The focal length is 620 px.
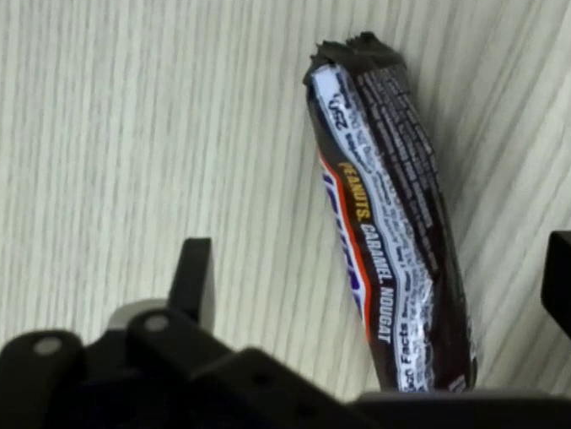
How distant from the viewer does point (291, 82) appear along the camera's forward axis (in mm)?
198

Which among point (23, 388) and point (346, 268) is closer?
point (23, 388)

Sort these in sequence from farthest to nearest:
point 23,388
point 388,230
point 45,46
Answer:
point 45,46, point 388,230, point 23,388

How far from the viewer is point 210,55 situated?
198 millimetres

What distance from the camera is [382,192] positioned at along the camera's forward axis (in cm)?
17.6

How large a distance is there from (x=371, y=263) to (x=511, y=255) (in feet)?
0.157

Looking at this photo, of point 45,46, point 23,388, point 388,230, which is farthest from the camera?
point 45,46

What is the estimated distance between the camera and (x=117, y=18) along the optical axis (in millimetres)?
198

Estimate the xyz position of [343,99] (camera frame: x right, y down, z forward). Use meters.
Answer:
(0.016, -0.031, 0.167)

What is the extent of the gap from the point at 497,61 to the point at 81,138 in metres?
0.139

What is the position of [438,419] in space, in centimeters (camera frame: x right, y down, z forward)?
(2.2, 3.0, 9.1)

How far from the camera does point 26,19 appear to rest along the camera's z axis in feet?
0.662

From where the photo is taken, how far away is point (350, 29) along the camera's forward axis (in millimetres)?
191

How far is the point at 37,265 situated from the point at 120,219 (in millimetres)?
38

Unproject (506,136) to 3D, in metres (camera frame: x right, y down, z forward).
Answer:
(0.069, -0.025, 0.195)

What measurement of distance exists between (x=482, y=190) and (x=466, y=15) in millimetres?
55

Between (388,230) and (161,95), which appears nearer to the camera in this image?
(388,230)

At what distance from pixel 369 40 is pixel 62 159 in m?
0.112

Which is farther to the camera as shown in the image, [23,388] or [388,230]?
[388,230]

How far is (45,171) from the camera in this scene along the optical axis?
21.5 cm

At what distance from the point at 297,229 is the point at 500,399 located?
0.120m

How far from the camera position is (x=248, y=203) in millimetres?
210

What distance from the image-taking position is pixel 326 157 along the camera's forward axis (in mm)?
184
